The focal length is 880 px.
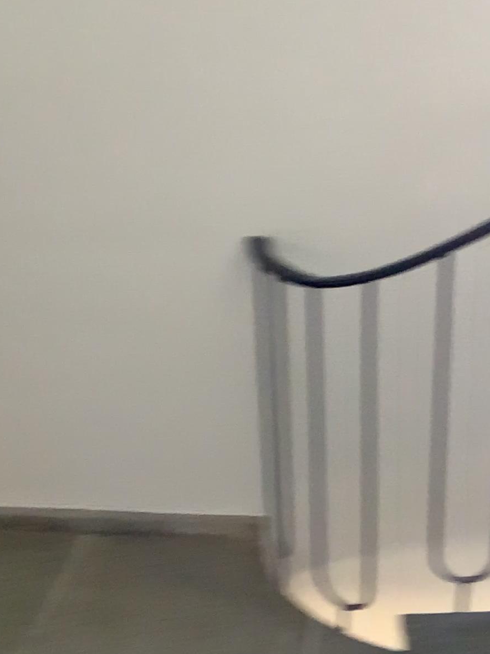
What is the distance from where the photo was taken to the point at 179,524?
2544mm

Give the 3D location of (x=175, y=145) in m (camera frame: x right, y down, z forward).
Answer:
(-0.17, -0.43, 2.10)

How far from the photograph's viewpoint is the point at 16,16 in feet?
6.64

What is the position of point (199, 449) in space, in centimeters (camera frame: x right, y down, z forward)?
(-12, 34, 244)

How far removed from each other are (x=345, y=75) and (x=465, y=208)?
42cm

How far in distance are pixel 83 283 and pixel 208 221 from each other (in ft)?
1.22

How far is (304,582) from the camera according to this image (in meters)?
2.57

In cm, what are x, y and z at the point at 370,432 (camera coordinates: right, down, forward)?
(33, 28, 233)

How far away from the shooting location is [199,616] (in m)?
2.24

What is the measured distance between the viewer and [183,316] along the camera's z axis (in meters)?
2.28

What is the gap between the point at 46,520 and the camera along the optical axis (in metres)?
2.58

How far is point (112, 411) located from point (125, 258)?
45 cm

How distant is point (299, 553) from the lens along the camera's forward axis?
253cm

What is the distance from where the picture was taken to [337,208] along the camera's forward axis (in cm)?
211

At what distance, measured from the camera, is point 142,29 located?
1999 millimetres

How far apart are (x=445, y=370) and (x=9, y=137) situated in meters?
1.22

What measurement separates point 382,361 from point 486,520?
54 centimetres
